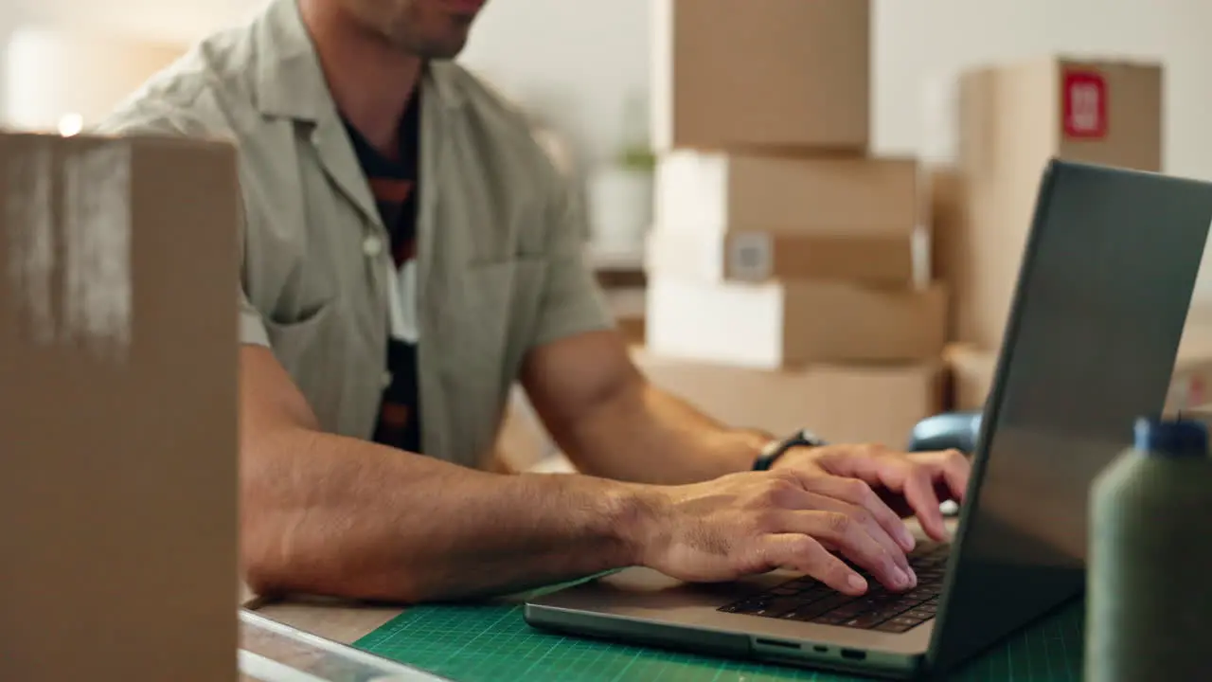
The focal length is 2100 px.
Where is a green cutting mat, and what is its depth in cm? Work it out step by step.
Pixel: (609, 664)
Endpoints: (360, 646), (1076, 658)
Size in pixels = sqrt((1076 - 360)^2 + (658 - 646)^2) = 716 px
Actual size ≈ 38.5 cm
Distance from the camera = focal length * actual size / size in pixels = 2100 * 38.5 / 716 = 112.9 cm
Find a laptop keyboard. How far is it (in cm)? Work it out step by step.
Pixel: (862, 605)
Endpoints: (723, 611), (942, 586)
Size in pixels = sqrt((942 - 723)^2 + (611 - 586)^2) = 220 px
Actual size ≈ 12.1 cm
Distance from the camera = focal length * actual size / size in pixels = 2100 * 12.1 / 220 = 115.5 cm
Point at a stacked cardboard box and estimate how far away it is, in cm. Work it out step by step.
Pixel: (1015, 170)
Endpoints: (956, 398), (1092, 61)
Size in pixels = sqrt((1092 - 956)^2 + (398 - 61)^2) = 363 px
Actual size ≈ 32.8 cm
Distance from the camera = focal length * actual size / size in pixels = 2100 * 32.8 / 363 = 189.8 cm
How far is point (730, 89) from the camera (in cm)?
183.2
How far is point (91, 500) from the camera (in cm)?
95.9
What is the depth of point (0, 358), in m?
0.95
